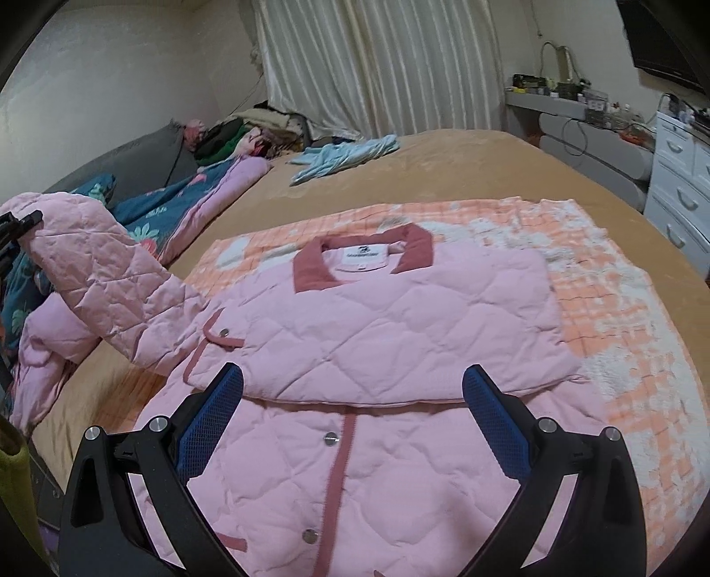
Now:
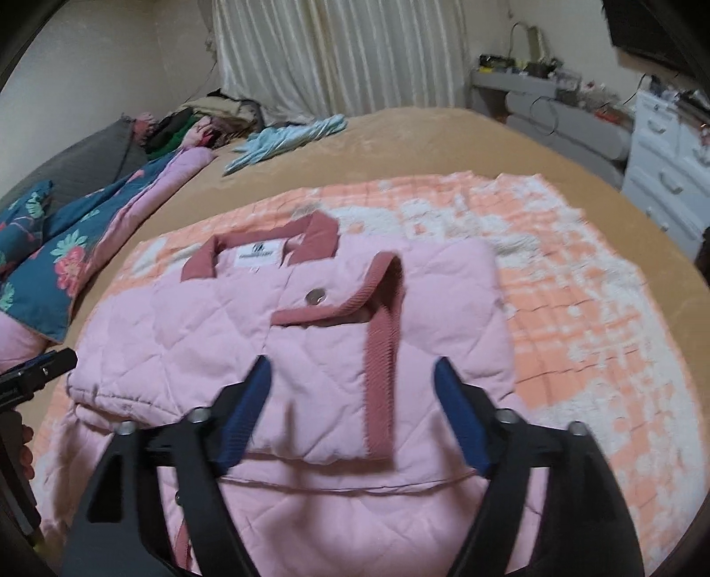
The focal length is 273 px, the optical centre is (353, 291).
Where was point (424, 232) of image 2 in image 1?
[491, 244]
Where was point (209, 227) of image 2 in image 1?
[297, 230]
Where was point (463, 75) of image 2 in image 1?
[498, 95]
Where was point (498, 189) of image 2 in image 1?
[541, 212]
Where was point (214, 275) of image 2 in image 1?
[326, 270]
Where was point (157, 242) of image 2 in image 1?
[239, 241]
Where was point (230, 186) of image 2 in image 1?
[301, 196]
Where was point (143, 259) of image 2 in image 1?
[227, 255]
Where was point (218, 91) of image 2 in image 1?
[265, 103]
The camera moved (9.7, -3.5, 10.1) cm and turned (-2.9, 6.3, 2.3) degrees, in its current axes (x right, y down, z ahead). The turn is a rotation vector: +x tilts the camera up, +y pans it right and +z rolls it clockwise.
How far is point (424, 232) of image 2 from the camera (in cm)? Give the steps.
In image 1: (491, 244)
Lens distortion: too large to triangulate
Depth ~ 35.1 cm
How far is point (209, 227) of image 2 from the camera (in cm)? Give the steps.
In image 1: (297, 230)
Lens distortion: too large to triangulate
Depth ~ 52.1 cm
